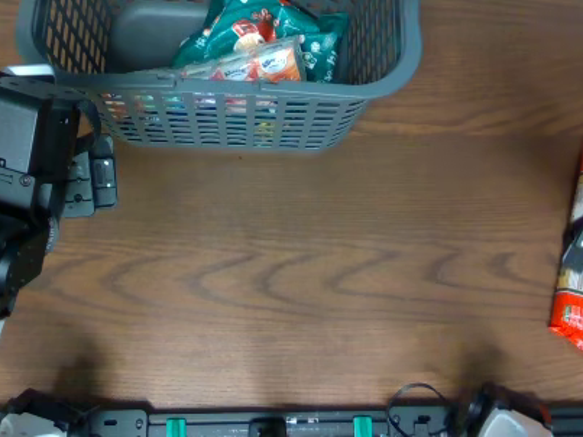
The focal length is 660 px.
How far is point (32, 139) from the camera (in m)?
0.421
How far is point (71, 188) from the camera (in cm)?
56.5
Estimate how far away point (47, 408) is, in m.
0.685
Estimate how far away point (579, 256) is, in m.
0.575
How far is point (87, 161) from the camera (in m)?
0.560
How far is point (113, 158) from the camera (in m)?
0.589
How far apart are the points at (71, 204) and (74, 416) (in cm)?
25.5
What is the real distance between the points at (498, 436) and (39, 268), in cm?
48.4
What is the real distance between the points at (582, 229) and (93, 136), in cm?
43.2
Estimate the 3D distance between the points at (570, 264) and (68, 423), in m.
0.504
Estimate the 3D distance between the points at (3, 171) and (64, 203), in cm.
14.1
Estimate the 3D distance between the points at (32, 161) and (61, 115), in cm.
3.7
